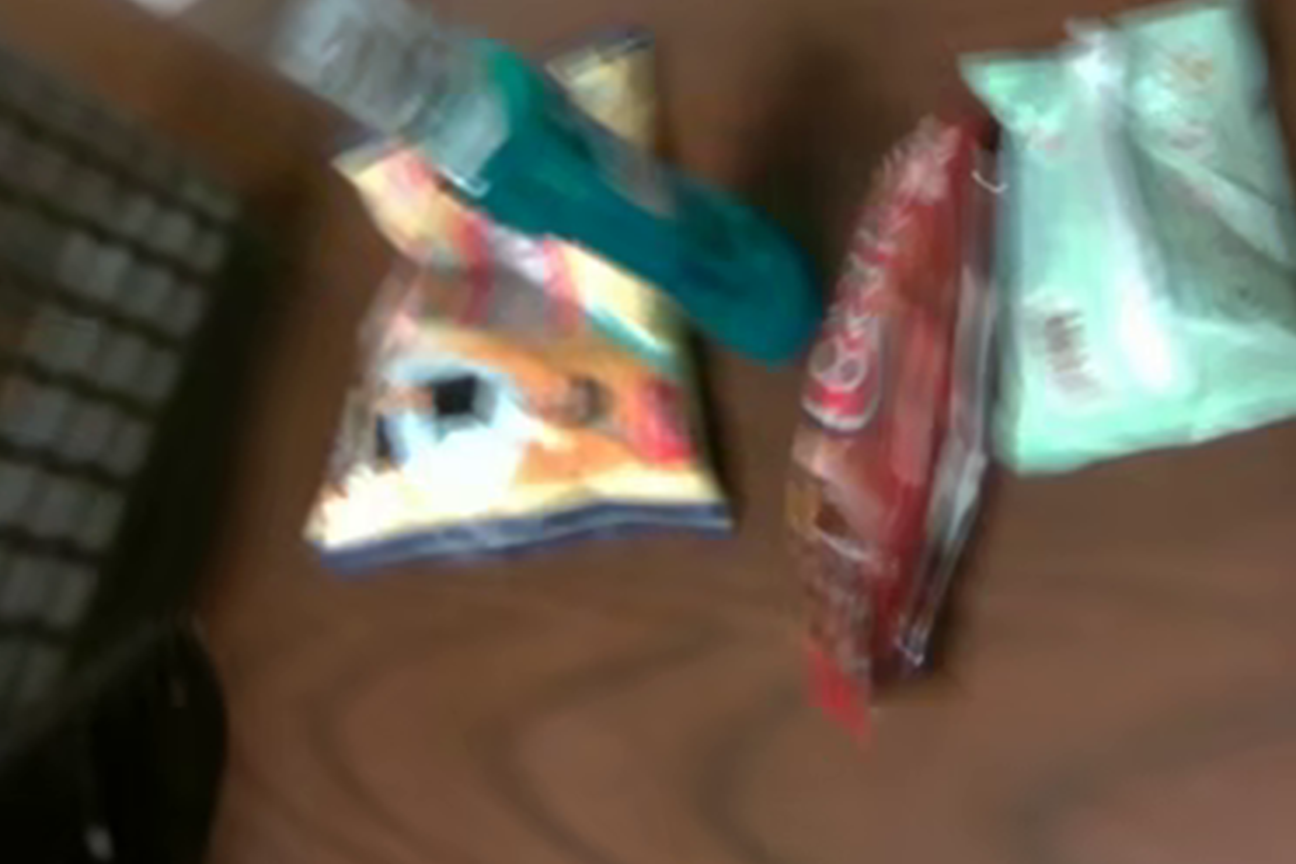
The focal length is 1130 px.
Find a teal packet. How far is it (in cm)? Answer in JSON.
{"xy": [1158, 270], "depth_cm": 25.5}
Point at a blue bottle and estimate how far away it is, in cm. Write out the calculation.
Location: (423, 81)
Edges: (515, 228), (588, 117)
Size in pixels = √((588 - 515)² + (228 - 117)²) = 133 px
True size ≈ 3.5 cm
Distance from the camera = focal length · true size / size in pixels = 1130 · 3.5 / 133 = 29.7 cm
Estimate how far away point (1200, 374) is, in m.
0.25
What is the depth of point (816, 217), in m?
0.38
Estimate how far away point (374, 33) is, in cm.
26.9
